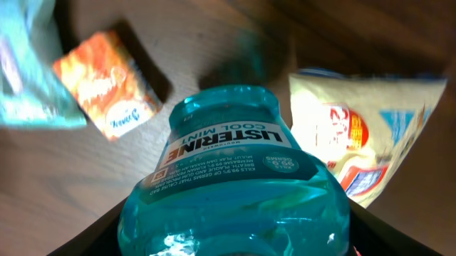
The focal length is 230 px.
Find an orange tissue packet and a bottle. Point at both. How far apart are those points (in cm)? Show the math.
Orange tissue packet: at (115, 95), depth ~ 18.1 cm
Bottle: at (238, 195), depth ~ 6.6 cm
Offset in the image plane ~ 10.1 cm
Depth offset = 18.1 - 6.6 = 11.5 cm
Distance = sqrt(offset in the image plane**2 + depth offset**2) = sqrt(10.1**2 + 11.5**2) = 15.3 cm
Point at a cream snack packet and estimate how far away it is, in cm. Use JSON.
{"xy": [361, 116], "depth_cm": 15.8}
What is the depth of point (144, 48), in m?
0.195
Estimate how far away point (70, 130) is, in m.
0.225
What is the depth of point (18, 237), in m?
0.280
